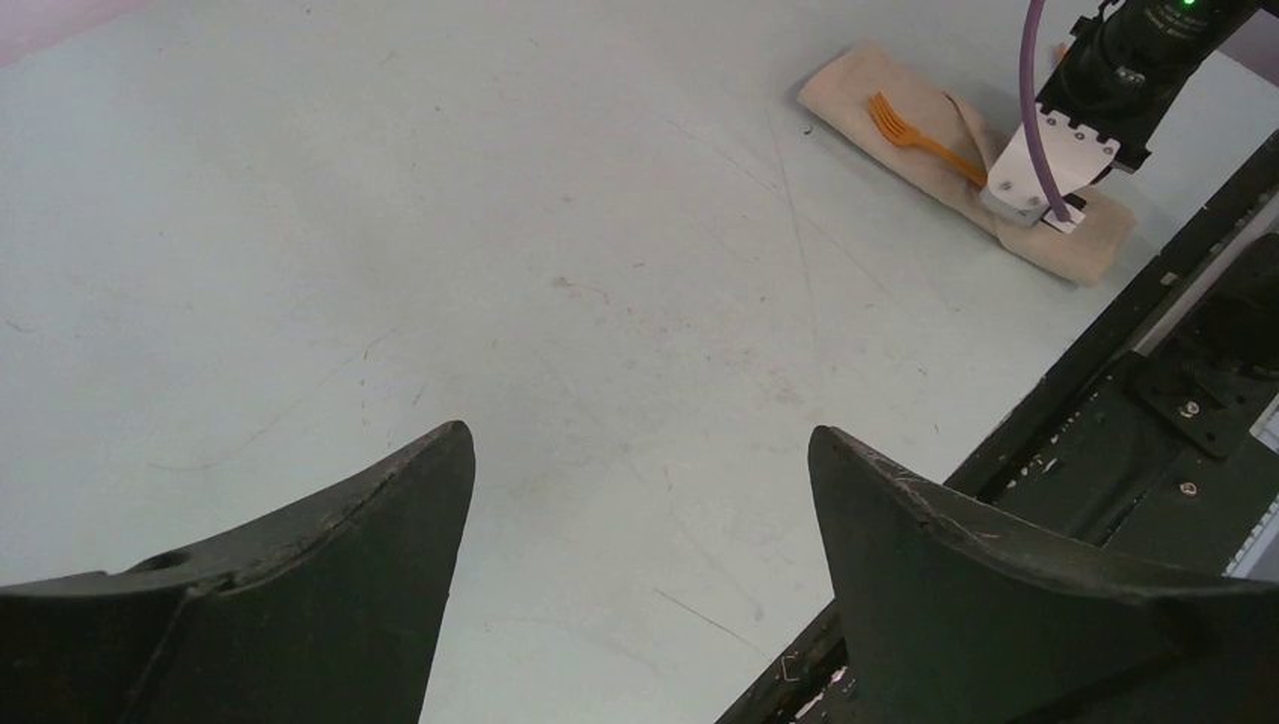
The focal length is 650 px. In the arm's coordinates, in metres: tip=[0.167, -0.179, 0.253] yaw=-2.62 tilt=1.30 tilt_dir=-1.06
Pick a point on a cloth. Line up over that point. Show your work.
Cloth: at (1077, 255)
Spot straight below the gripper: (622, 571)
Gap right in the picture ≈ 0.320 m
Gap up in the picture ≈ 0.210 m
Picture right, in the arm's axes = (cos(yaw), sin(yaw)) = (cos(-2.62), sin(-2.62)) = (-0.867, -0.498)
Picture up, in the arm's axes = (-sin(yaw), cos(yaw)) = (0.498, -0.867)
Move = gap right × picture right + gap up × picture up = 0.320 × (-0.867, -0.498) + 0.210 × (0.498, -0.867) = (-0.173, -0.341) m
Goal = tip + move = (0.167, -0.179) + (-0.173, -0.341) = (-0.006, -0.520) m
Length of the move = √((-0.173)² + (-0.341)²) = 0.382 m
Lined up before moving (within 0.02 m)? 0.382 ≥ 0.02, so no
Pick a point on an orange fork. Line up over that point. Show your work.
Orange fork: at (899, 131)
Spot straight below the gripper: (622, 571)
Gap right in the picture ≈ 0.211 m
Gap up in the picture ≈ 0.321 m
Picture right, in the arm's axes = (cos(yaw), sin(yaw)) = (cos(-2.62), sin(-2.62)) = (-0.867, -0.498)
Picture up, in the arm's axes = (-sin(yaw), cos(yaw)) = (0.498, -0.867)
Move = gap right × picture right + gap up × picture up = 0.211 × (-0.867, -0.498) + 0.321 × (0.498, -0.867) = (-0.023, -0.383) m
Goal = tip + move = (0.167, -0.179) + (-0.023, -0.383) = (0.144, -0.562) m
Length of the move = √((-0.023)² + (-0.383)²) = 0.384 m
Lined up before moving (within 0.02 m)? 0.384 ≥ 0.02, so no
